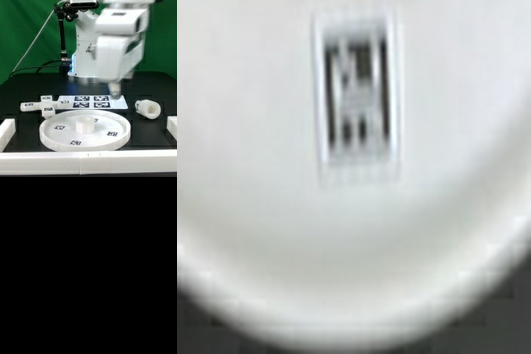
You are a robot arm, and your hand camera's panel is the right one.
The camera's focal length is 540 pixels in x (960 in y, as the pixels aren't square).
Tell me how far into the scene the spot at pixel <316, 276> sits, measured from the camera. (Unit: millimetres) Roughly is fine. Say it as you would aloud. One hundred sixty-two millimetres.
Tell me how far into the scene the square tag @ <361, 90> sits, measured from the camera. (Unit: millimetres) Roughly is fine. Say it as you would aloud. One hundred seventy-three millimetres.
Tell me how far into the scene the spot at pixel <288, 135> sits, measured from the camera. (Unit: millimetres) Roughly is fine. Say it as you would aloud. One hundred seventy-three millimetres.
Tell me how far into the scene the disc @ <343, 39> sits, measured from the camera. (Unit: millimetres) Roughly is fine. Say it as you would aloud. One hundred seventy-one millimetres.
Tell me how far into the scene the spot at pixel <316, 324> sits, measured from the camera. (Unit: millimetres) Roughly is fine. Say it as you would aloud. One hundred fifty-nine millimetres.
